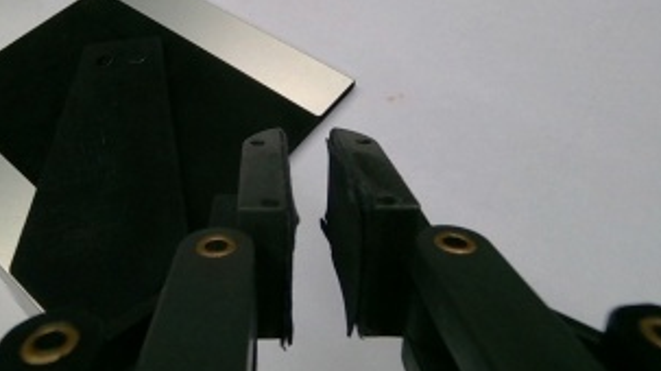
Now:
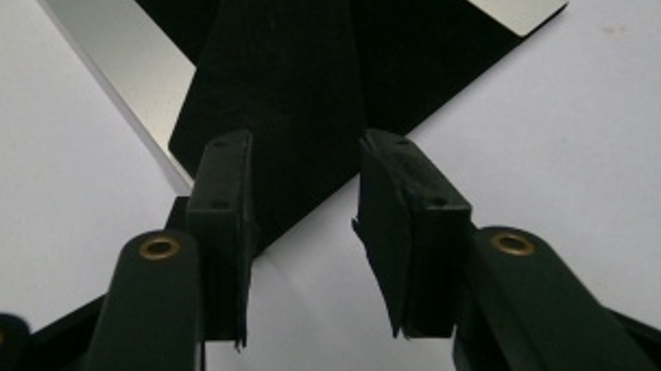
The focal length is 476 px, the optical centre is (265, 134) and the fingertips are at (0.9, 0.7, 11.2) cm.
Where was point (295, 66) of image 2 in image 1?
[124, 175]
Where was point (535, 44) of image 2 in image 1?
[333, 121]
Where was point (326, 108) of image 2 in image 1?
[152, 209]
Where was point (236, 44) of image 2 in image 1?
[72, 163]
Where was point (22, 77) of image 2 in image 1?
out of view
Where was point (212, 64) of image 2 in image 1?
[50, 185]
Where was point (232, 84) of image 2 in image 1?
[67, 201]
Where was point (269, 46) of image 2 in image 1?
[101, 161]
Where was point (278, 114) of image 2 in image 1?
[109, 223]
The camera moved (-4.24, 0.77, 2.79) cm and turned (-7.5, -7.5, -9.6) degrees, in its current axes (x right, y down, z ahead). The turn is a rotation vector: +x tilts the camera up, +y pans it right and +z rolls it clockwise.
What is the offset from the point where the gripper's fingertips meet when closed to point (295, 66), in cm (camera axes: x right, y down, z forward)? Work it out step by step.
Match in image 1: (124, 175)
Lens distortion: small
With the camera's turn undone = (124, 175) rotated by (7.5, 7.5, 9.6) degrees = (190, 94)
Disparity in x = 190 - 295 = -105 px
Pixels from centre = 190 - 265 = -75 px
Depth = (focal length * move right - pixels from centre * move ahead) / disparity = (476 * (-4.24) - (-75) * 2.79) / (-105) = (-2018.24 - (-209.25)) / (-105) = -1808.99 / (-105) = 17.2 cm
Right of the camera = (x - centre x) * depth / focal length = (295 - 265) * 17.2 / 476 = 1.1 cm
Down from the camera = (y - centre y) * depth / focal length = (66 - 134) * 17.2 / 476 = -2.5 cm
From the fingertips = (right, down, depth) - fingertips = (1.1, -2.5, 17.2) - (0.9, 0.7, 11.2) = (0.2, -3.2, 6.0) cm
If I closed now, would that point be between the fingertips? no
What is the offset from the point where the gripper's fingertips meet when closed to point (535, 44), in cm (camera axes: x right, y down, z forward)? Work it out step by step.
Match in image 1: (333, 121)
Lens distortion: small
With the camera's turn undone = (333, 121) rotated by (7.5, 7.5, 9.6) degrees = (406, 74)
Disparity in x = 406 - 535 = -129 px
Pixels from centre = 406 - 265 = 141 px
Depth = (focal length * move right - pixels from centre * move ahead) / disparity = (476 * (-4.24) - 141 * 2.79) / (-129) = (-2018.24 - 393.39) / (-129) = -2411.63 / (-129) = 18.7 cm
Right of the camera = (x - centre x) * depth / focal length = (535 - 265) * 18.7 / 476 = 10.6 cm
Down from the camera = (y - centre y) * depth / focal length = (44 - 134) * 18.7 / 476 = -3.5 cm
From the fingertips = (right, down, depth) - fingertips = (10.6, -3.5, 18.7) - (0.9, 0.7, 11.2) = (9.7, -4.2, 7.5) cm
If I closed now, would that point be between the fingertips? no
